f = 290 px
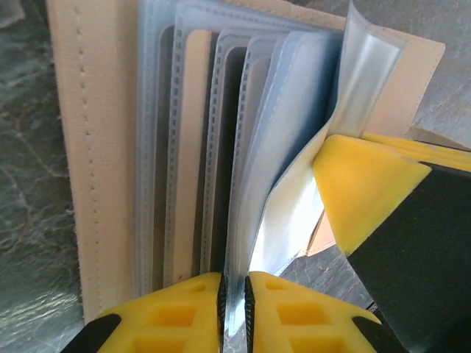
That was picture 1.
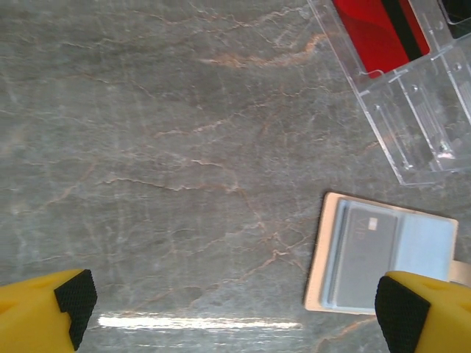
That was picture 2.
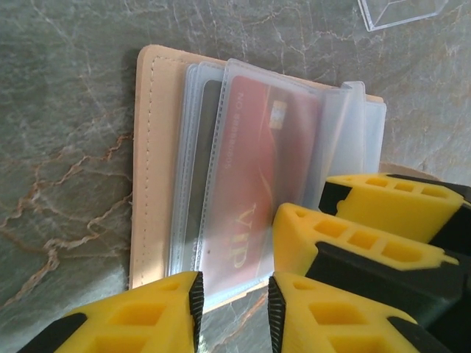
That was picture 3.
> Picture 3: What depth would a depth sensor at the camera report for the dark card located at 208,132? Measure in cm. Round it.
about 10 cm
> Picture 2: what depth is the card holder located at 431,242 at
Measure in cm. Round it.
about 28 cm
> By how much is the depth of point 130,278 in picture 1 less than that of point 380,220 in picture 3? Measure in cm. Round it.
5 cm
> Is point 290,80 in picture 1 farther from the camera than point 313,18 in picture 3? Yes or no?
no
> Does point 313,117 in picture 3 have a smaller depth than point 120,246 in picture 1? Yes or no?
no
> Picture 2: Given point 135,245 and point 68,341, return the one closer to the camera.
point 68,341
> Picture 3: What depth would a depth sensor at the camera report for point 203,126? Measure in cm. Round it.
about 10 cm
